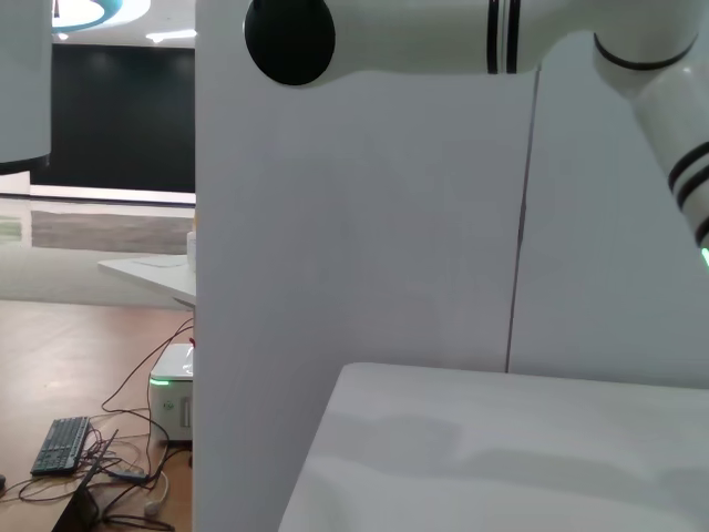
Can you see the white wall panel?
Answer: Yes
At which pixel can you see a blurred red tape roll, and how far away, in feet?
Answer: Not in frame
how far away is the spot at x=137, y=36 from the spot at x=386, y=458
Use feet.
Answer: 11.8 feet
